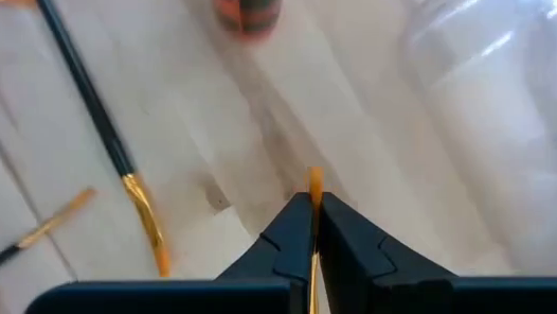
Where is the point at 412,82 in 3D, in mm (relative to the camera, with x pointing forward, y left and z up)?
(186, -74, 41)

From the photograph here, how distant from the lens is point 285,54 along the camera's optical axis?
182 mm

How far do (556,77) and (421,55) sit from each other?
0.266ft

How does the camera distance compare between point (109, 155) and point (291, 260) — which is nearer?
point (291, 260)

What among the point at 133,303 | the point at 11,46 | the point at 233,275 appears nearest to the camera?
the point at 133,303

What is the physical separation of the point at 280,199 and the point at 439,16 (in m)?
0.134

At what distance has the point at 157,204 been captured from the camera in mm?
180

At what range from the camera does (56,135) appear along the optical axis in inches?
6.96

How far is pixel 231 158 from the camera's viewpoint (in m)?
0.181

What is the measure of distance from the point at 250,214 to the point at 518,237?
15.1 centimetres

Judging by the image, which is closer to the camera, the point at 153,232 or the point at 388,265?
the point at 388,265

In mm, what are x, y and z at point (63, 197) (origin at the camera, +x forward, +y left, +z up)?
(177, 109, -21)

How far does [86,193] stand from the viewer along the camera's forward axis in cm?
17.8

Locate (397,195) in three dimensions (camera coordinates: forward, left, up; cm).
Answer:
(18.6, -6.5, -2.1)

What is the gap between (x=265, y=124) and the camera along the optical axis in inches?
7.17

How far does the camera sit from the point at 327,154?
184mm

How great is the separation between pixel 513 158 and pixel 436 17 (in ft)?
0.296

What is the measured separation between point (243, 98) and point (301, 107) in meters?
0.031

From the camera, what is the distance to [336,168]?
18.4 centimetres

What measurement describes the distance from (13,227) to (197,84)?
0.384 ft

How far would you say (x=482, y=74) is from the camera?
18.8 cm

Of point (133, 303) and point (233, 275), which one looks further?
point (233, 275)

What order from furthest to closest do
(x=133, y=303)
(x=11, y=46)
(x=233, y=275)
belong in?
(x=11, y=46) → (x=233, y=275) → (x=133, y=303)
